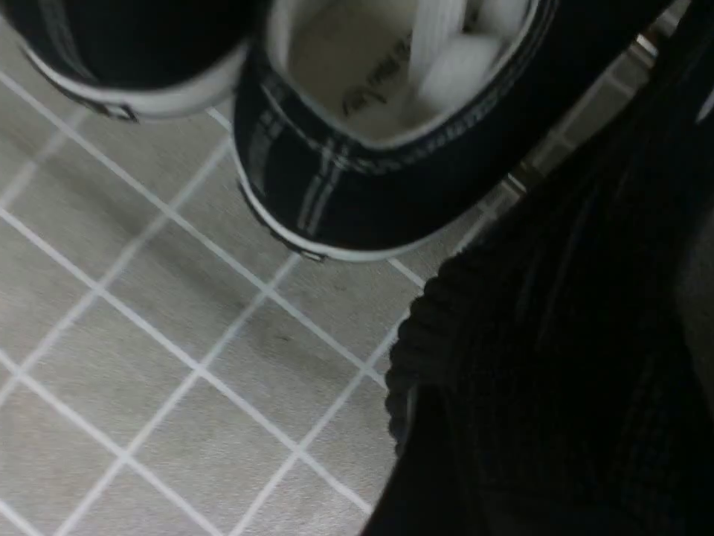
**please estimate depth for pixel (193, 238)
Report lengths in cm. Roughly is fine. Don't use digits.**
Twenty-six centimetres.

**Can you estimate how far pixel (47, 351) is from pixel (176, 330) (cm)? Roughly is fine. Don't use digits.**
Five centimetres.

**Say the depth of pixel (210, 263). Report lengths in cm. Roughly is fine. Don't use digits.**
Twenty-six centimetres.

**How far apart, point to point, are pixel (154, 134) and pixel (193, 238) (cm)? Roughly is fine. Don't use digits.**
Four centimetres.

